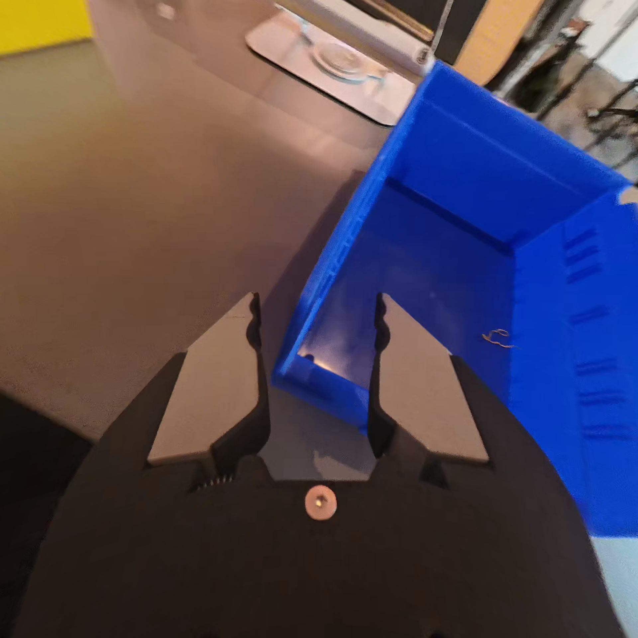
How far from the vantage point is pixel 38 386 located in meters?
0.15

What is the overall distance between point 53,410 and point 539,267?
40.8 cm

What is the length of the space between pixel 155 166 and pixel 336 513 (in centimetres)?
28.6

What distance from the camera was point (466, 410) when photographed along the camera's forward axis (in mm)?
72

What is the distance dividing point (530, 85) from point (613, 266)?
2.22 m

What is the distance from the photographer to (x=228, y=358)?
0.291 ft

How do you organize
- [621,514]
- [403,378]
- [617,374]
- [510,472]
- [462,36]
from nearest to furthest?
[510,472]
[403,378]
[621,514]
[617,374]
[462,36]

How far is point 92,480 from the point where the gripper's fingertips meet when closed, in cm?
11.8

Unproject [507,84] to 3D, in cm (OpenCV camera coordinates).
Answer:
(90.1, -112.2, 127.9)

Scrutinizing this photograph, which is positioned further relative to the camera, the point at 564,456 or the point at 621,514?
the point at 564,456

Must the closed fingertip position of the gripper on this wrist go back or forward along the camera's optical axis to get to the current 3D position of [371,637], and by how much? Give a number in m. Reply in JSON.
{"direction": "back", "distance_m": 0.117}

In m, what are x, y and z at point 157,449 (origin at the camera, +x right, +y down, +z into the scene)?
(-0.038, 0.030, 0.062)

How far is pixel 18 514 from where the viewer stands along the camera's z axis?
22.3 cm

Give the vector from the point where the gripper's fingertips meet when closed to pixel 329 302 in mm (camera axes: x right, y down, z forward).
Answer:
(9, 1, 71)

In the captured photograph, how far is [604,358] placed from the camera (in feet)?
0.60

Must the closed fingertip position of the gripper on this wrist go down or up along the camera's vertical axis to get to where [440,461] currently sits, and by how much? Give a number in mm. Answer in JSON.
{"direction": "down", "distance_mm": 47}

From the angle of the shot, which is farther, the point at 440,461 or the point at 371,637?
the point at 440,461

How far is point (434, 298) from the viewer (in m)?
0.26

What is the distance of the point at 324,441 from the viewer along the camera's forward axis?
0.588ft

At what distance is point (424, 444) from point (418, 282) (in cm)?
21.9

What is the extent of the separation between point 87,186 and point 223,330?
0.20 metres

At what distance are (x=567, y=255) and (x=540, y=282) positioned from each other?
3.1cm

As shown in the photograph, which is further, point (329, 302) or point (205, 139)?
point (205, 139)

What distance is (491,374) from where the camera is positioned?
24.0cm

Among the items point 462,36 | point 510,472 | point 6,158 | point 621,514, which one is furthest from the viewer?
point 462,36

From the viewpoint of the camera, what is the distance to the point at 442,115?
0.25 m

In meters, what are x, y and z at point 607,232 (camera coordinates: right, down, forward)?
(0.246, -0.074, 0.228)
